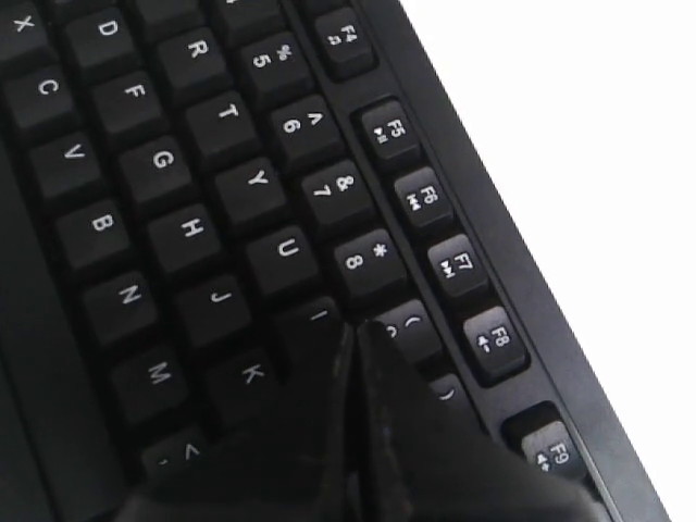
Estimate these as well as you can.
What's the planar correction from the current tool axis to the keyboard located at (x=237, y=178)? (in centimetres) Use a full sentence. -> It's 2.8 cm left and 4.1 cm up in the gripper's frame.
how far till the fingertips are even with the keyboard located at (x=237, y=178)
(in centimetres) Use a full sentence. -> The remaining forward travel before the fingers are even with the keyboard is 2.8 cm.
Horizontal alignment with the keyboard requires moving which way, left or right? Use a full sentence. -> Compared with the jaws, the keyboard is off to the left.
